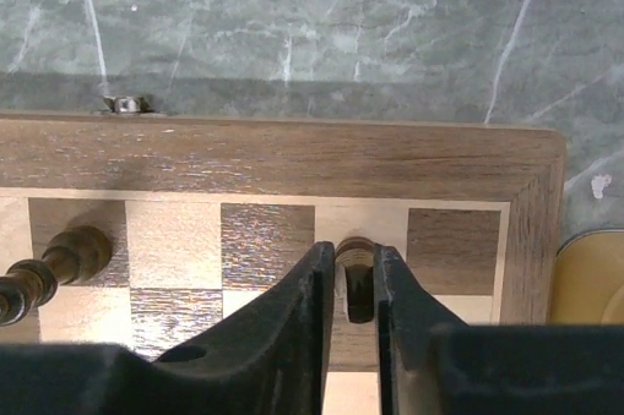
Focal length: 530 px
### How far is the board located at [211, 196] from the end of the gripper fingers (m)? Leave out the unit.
0.055

